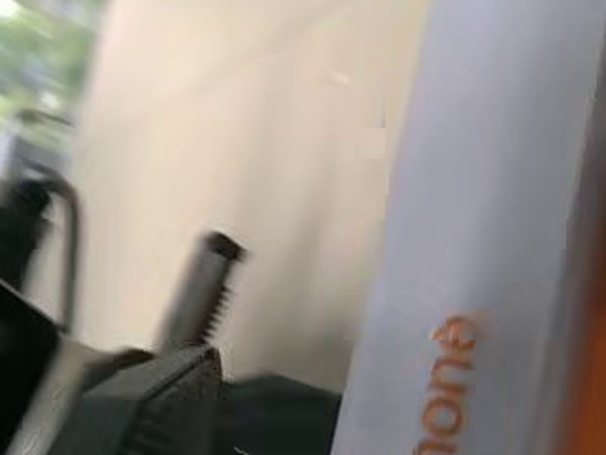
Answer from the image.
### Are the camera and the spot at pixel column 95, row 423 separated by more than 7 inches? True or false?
false

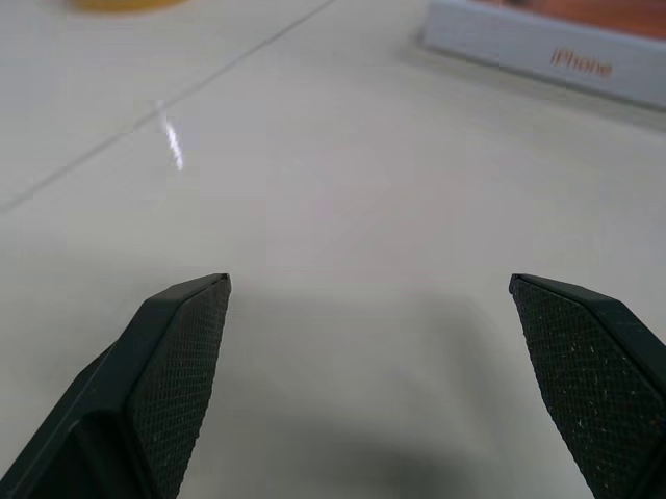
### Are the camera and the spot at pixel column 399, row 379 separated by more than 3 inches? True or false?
true

